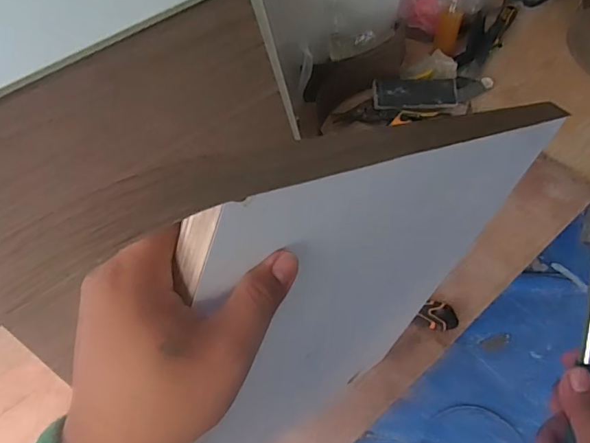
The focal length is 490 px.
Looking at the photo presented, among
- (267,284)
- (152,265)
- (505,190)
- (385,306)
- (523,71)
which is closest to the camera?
(152,265)

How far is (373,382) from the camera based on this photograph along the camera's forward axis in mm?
695

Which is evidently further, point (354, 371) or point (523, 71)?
point (523, 71)

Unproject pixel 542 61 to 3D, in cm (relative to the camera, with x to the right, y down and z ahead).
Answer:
(56.1, -35.9, 112.0)

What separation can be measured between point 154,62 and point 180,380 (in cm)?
49.1

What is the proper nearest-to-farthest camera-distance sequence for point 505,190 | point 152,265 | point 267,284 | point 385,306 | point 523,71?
point 152,265, point 267,284, point 505,190, point 385,306, point 523,71

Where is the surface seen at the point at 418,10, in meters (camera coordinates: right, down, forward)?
(0.278, -0.469, 1.131)

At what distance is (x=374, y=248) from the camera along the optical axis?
64.4 centimetres

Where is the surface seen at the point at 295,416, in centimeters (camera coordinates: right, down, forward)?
(0.1, 28.0, 67.7)

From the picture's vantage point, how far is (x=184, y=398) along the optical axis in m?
0.196

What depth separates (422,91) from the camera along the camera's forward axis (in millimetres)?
1028

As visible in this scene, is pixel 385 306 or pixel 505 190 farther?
pixel 385 306

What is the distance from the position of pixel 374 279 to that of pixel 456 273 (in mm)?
236

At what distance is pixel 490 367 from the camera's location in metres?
1.317

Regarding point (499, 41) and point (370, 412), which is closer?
point (370, 412)

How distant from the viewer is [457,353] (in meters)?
1.334

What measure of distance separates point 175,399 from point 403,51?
3.574ft

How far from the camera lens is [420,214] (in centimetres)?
61.2

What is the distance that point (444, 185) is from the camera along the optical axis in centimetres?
58.8

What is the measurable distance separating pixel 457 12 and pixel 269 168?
999 mm

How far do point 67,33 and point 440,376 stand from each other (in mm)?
1161

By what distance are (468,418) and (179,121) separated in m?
1.071

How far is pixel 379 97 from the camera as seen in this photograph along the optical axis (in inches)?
40.11
